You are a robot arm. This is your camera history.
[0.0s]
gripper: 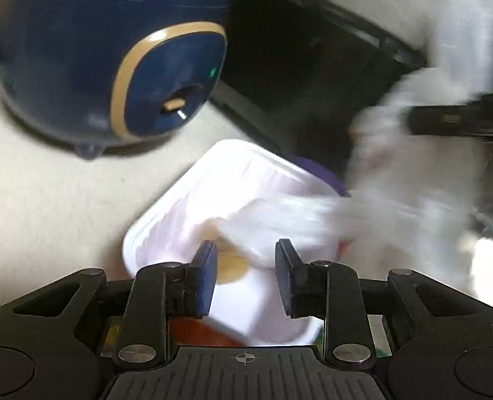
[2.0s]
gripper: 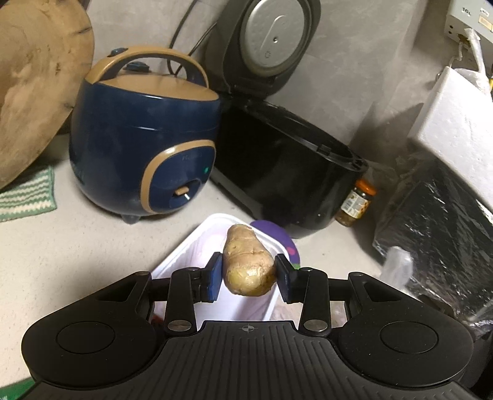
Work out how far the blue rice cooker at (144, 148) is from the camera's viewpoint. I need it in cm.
Around 21.6 centimetres
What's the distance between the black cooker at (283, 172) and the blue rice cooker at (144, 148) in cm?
Around 21.0 centimetres
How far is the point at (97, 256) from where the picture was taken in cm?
Around 23.2 centimetres
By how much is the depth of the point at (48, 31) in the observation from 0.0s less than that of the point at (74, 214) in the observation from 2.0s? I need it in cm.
6.1 centimetres
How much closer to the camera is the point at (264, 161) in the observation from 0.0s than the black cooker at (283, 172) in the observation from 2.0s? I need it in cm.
4.9 centimetres
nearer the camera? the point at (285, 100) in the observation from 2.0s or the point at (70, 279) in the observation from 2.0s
The point at (70, 279) in the observation from 2.0s
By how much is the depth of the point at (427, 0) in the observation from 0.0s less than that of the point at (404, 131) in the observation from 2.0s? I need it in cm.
12.8 centimetres
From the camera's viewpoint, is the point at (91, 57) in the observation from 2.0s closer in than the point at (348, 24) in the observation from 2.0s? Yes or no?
Yes
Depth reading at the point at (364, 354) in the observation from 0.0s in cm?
Around 6.2 centimetres
